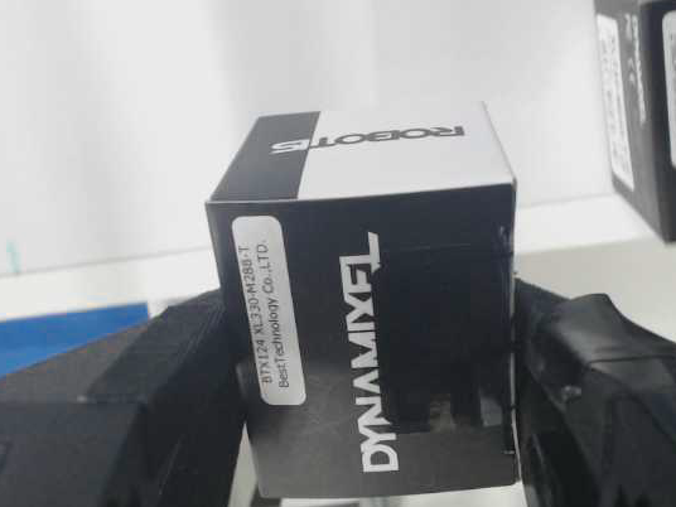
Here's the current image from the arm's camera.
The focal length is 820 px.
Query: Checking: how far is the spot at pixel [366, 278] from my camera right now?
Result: Around 114 mm
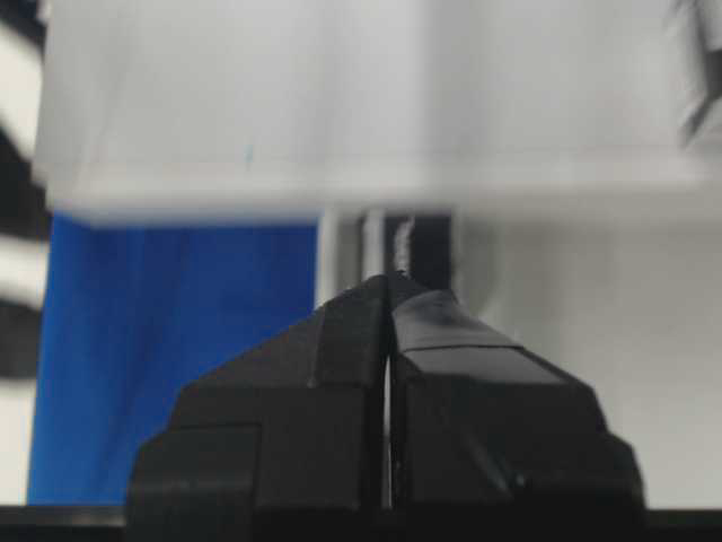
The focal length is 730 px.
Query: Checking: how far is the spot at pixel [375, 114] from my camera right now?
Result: Around 337 mm
